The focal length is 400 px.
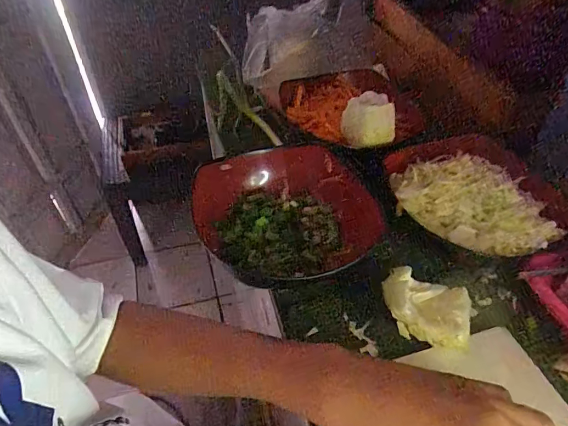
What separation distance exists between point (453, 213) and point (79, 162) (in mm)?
362

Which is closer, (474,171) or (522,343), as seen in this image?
(522,343)

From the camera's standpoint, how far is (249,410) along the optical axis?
0.516m

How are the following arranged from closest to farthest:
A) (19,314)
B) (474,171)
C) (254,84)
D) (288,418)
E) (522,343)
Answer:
(19,314), (522,343), (474,171), (288,418), (254,84)

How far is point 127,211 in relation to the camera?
40.9 cm

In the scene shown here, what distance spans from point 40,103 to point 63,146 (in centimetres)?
5.1

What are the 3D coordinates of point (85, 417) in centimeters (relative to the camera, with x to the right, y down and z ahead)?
(-14.4, 14.9, 29.3)

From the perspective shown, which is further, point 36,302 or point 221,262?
point 221,262

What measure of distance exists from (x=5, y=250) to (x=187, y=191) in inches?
8.16

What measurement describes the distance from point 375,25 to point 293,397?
2.145 ft

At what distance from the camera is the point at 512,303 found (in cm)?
39.7

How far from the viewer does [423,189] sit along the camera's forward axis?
0.435 meters

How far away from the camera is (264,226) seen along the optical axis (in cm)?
43.7

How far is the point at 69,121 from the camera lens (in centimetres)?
30.5

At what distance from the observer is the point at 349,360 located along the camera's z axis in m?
0.276

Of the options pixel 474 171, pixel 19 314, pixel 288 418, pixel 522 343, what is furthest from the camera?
pixel 288 418

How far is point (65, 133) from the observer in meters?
0.317

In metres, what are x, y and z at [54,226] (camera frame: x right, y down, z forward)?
(-0.226, 0.013, 0.396)

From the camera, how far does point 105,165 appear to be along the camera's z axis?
0.361 metres

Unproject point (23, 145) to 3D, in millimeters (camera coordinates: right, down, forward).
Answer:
(-207, -54, 321)

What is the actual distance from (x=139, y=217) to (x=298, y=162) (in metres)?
0.183

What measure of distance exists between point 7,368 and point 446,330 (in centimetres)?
30.8

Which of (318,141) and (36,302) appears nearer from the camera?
(36,302)
